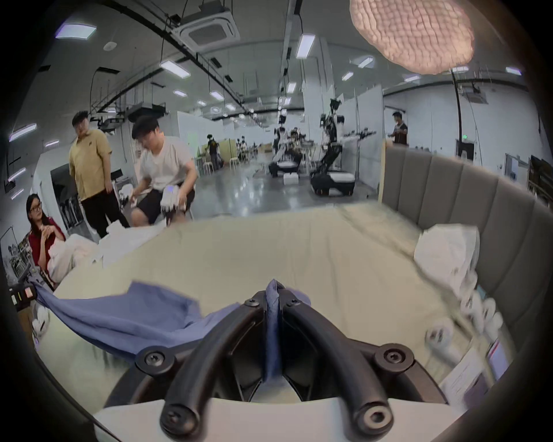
Q: distance between point (393, 329) and point (185, 160), in centimetres? No need to be exact.
Answer:
about 150 cm
Identify the one closer to the camera: point (352, 126) or point (271, 97).
Answer:
point (352, 126)
Identify whichever of point (133, 222) and point (326, 247) lies farther from the camera.
Answer:
point (133, 222)
Tell me the distance from the viewpoint to point (185, 160). In centimetres, please. No need to be exact.
Answer:
about 111 cm
distance from camera to point (304, 225), in centimetres? No need to be exact.
Answer:
about 69 cm
distance from camera to point (393, 329), in centimetres? No need to be exact.
Answer:
about 24 cm
What is the distance between point (271, 97) and point (352, 126), measured point to point, in centimetres? No need to be exact.
Answer:
about 460 cm
